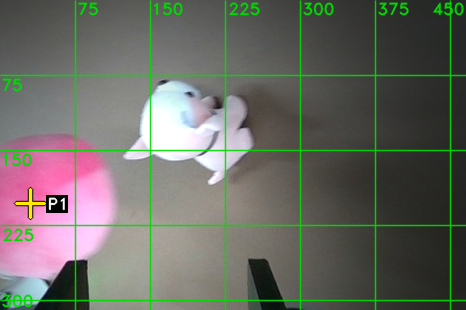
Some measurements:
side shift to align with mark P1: 6in left
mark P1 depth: 17in
